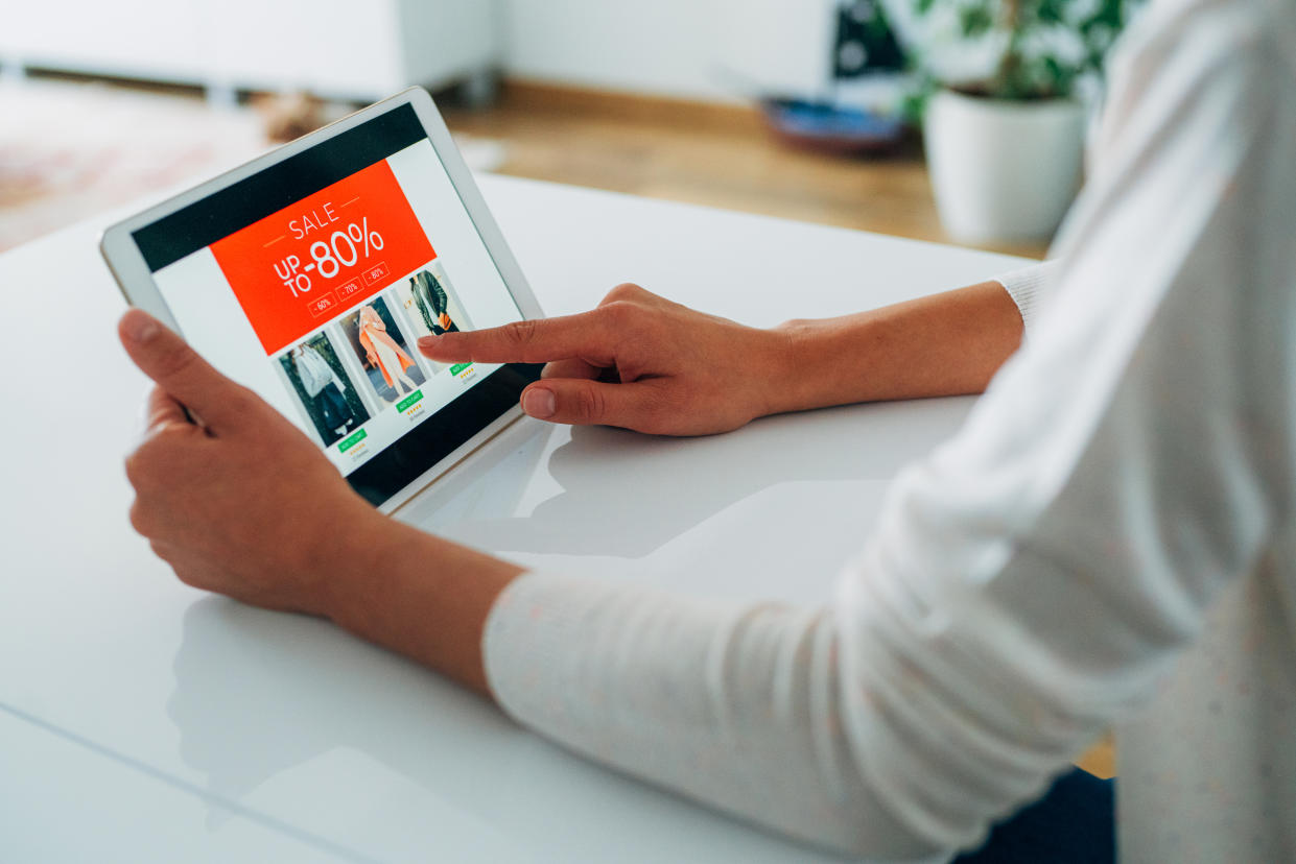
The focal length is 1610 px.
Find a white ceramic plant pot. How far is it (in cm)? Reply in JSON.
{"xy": [1004, 165], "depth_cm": 227.3}
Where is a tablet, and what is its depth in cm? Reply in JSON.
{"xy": [343, 290], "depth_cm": 79.9}
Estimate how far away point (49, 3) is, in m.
3.230
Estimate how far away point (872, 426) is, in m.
0.863
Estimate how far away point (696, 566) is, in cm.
76.0
